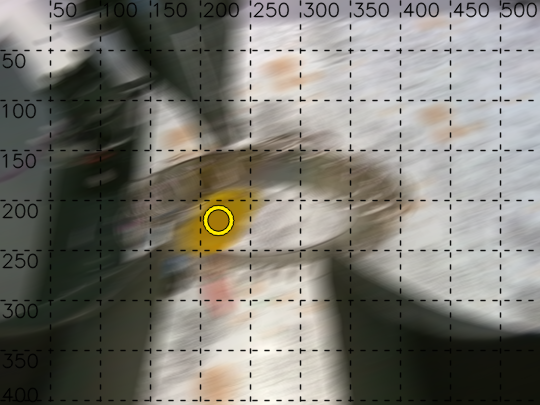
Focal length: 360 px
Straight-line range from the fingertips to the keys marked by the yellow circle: two centimetres.
